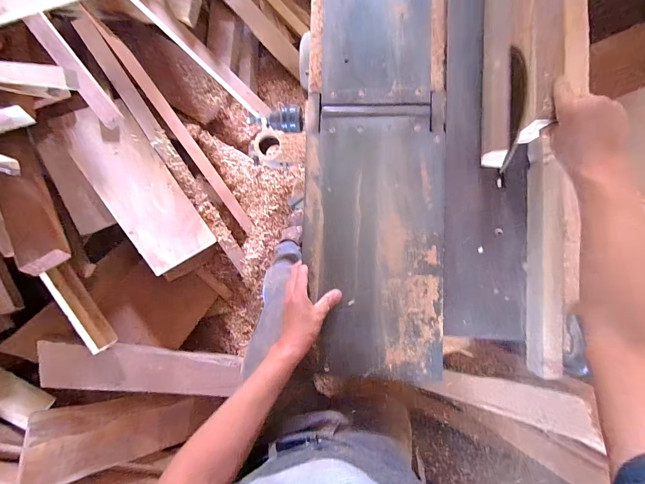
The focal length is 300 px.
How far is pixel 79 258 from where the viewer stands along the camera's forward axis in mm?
904

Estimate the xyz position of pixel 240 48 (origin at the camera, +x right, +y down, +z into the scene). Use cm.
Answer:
(-33.9, -79.8, 122.9)

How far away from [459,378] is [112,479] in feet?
3.424

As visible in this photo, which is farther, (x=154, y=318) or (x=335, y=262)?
(x=154, y=318)

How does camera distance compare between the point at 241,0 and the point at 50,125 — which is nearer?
the point at 50,125

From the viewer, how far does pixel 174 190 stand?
0.974 m

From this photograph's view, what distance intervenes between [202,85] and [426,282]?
1008mm

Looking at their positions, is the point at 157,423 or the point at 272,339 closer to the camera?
the point at 272,339

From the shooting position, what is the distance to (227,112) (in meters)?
1.175

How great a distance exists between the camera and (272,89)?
48.70 inches

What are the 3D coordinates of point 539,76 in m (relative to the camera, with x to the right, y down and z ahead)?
(0.332, -0.253, 0.455)

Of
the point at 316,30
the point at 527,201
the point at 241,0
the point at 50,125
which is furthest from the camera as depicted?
the point at 241,0

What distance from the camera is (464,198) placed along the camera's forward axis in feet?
1.804

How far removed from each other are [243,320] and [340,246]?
805 millimetres

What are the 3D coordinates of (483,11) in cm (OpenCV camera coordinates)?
(28.2, -40.2, 52.1)

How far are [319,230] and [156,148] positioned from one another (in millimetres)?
710

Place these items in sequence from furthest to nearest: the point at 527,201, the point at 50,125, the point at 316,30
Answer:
the point at 50,125
the point at 316,30
the point at 527,201

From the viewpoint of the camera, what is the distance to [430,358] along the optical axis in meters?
0.538

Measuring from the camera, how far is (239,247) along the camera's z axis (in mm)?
1106

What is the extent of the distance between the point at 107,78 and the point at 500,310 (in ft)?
4.000

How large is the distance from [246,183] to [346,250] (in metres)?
0.651

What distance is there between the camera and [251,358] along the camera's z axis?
564 mm

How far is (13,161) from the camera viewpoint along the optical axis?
0.592m
